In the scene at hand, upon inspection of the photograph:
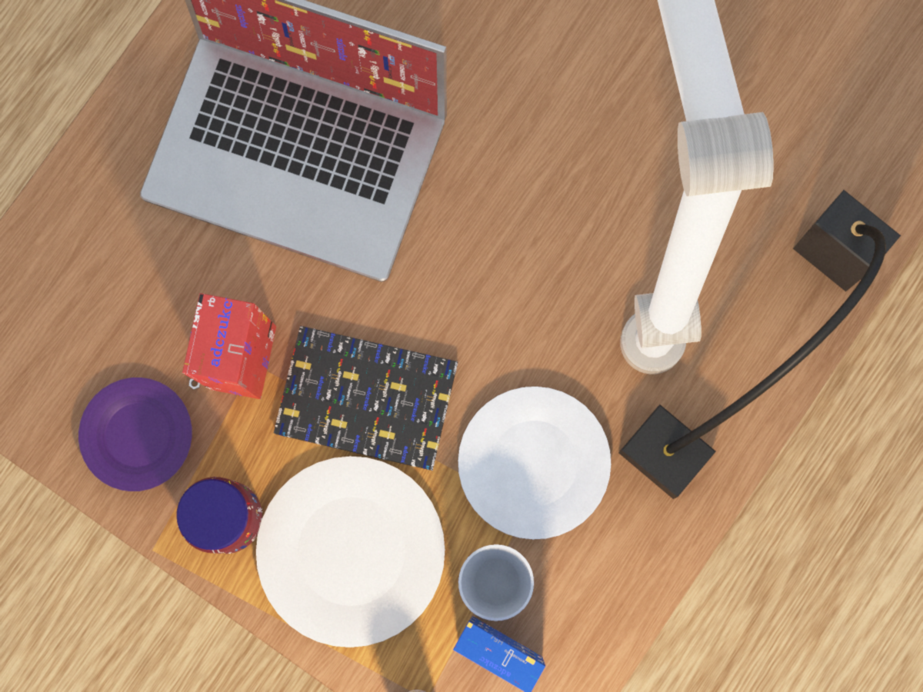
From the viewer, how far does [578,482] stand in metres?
1.923

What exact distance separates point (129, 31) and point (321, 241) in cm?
95.2

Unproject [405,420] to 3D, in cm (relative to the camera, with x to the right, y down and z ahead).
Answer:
(-6.8, 9.2, 193.1)

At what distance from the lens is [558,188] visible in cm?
198.3

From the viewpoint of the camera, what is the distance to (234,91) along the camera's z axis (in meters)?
2.000

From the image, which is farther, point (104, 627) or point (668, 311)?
point (104, 627)

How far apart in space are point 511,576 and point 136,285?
0.592 metres

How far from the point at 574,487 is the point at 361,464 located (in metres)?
0.262

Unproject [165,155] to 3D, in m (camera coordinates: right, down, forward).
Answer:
(-0.374, -0.241, 1.992)

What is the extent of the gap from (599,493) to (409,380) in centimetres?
26.9

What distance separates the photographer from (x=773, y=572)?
2.565 metres

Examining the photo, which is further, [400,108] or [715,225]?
[400,108]

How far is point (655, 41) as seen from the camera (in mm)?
2005

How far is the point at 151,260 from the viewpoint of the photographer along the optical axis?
198.6 centimetres

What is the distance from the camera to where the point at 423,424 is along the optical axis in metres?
1.930

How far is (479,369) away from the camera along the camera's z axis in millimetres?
1954

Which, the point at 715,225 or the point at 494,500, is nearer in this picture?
the point at 715,225
